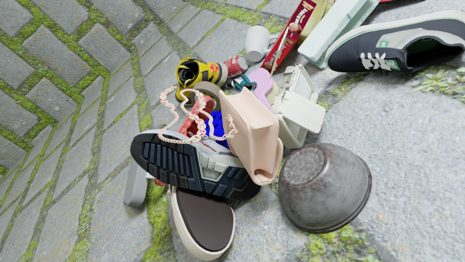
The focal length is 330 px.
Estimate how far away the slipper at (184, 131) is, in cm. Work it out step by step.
Edges: (210, 96), (155, 183)
Actual size across the line of sight ≈ 24.8 cm
Size in pixels = √((210 - 155)² + (183 - 96)²) = 103 px
Depth = focal length · actual size / size in pixels = 330 · 24.8 / 103 = 79.5 cm
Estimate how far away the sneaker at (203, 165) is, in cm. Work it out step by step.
Edges: (130, 145), (261, 187)
Actual size across the line of sight ≈ 25.5 cm
Size in pixels = √((261 - 130)² + (187 - 145)²) = 138 px
Depth = focal length · actual size / size in pixels = 330 · 25.5 / 138 = 61.0 cm
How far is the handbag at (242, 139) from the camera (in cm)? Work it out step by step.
Edges: (160, 93), (282, 150)
Actual size across the line of sight ≈ 22.5 cm
Size in pixels = √((282 - 160)² + (150 - 93)²) = 135 px
Depth = focal length · actual size / size in pixels = 330 · 22.5 / 135 = 55.0 cm
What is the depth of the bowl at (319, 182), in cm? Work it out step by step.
Edges: (278, 186), (371, 186)
Actual size across the line of sight ≈ 14.0 cm
Size in pixels = 371 - 278 = 93 px
Depth = focal length · actual size / size in pixels = 330 · 14.0 / 93 = 49.7 cm
